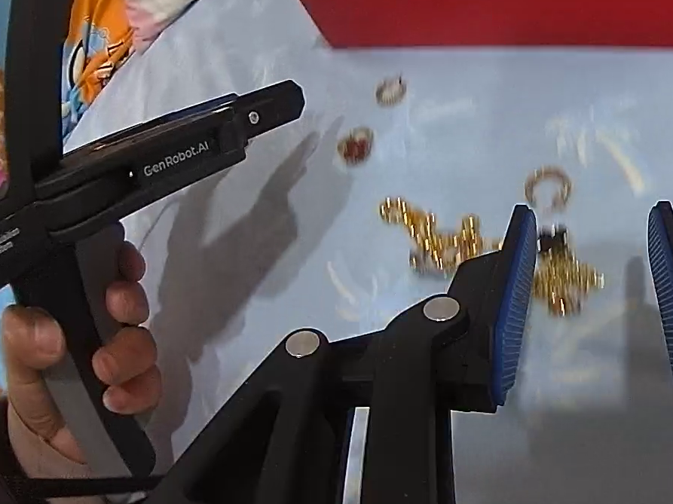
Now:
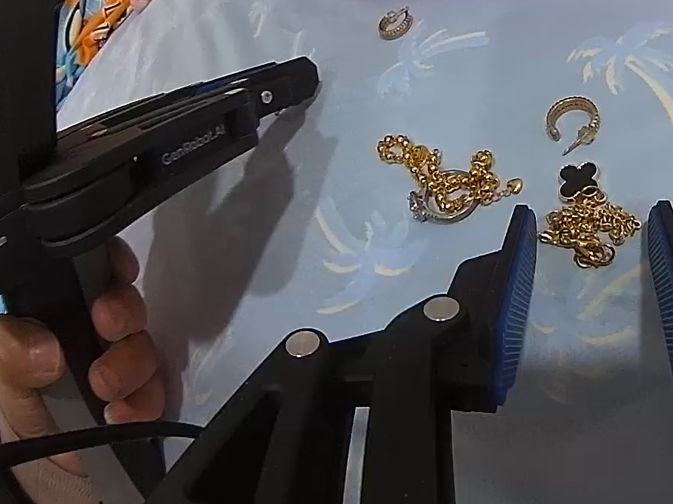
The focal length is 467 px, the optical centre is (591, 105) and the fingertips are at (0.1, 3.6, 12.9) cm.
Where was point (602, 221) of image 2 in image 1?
[572, 277]
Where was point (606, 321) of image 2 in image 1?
[577, 362]
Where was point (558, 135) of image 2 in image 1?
[535, 201]
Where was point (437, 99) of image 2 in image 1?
[431, 166]
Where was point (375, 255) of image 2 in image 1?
[381, 304]
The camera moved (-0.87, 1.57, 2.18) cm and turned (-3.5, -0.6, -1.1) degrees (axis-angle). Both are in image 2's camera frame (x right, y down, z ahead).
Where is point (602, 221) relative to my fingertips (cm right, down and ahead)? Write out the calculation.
Same point in image 1: (572, 277)
Lens distortion: small
Without the rotation = (572, 277) rotated by (3.5, 0.6, 1.1) degrees = (574, 245)
Disparity in x = 574 - 602 = -28 px
Pixels from centre = 574 - 591 = -17 px
Depth = (focal length · move right - pixels from centre · move ahead) / disparity = (467 · (-0.87) - (-17) · 2.18) / (-28) = (-406.29 - (-37.06)) / (-28) = -369.23 / (-28) = 13.2 cm
Right of the camera = (x - centre x) · depth / focal length = (602 - 591) · 13.2 / 467 = 0.3 cm
Down from the camera = (y - centre y) · depth / focal length = (221 - 105) · 13.2 / 467 = 3.3 cm
Offset = (right, down, depth) - fingertips = (0.3, 3.3, 13.2) - (0.1, 3.6, 12.9) = (0.2, -0.3, 0.3) cm
Between the fingers? yes
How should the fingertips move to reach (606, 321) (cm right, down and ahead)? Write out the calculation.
Same point in image 1: (577, 362)
Lens distortion: too large to triangulate
Estimated depth ≈ 11.3 cm
Right of the camera ≈ 0.4 cm
Down from the camera ≈ 5.7 cm
Offset = (right, down, depth) - fingertips = (0.4, 5.7, 11.3) - (0.1, 3.6, 12.9) = (0.3, 2.1, -1.6) cm
Between the fingers? maybe
